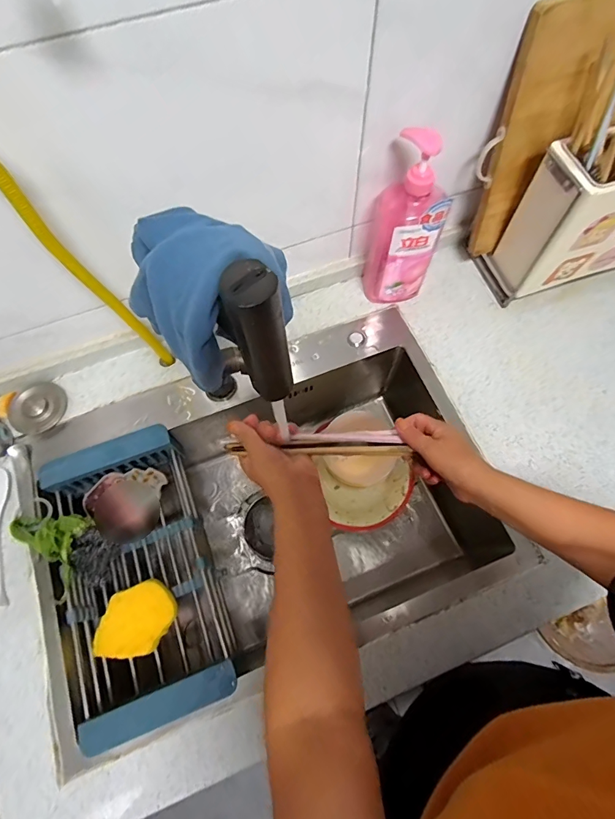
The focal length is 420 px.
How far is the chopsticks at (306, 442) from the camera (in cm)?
50.1
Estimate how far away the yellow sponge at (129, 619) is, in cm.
58.6
